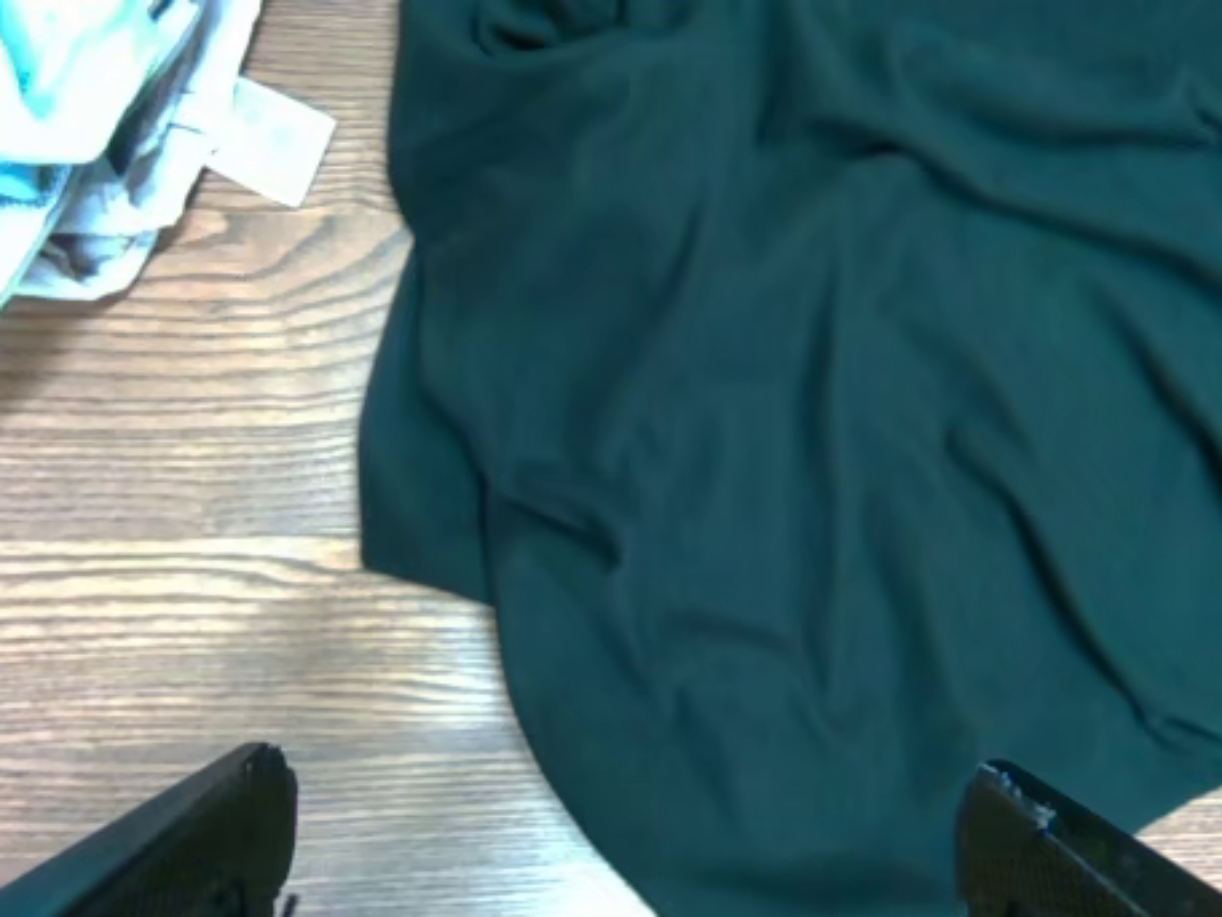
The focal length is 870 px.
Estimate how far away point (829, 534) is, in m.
0.324
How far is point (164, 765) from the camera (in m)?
0.300
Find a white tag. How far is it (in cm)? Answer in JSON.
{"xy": [274, 138], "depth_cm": 32.5}
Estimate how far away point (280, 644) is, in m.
0.309
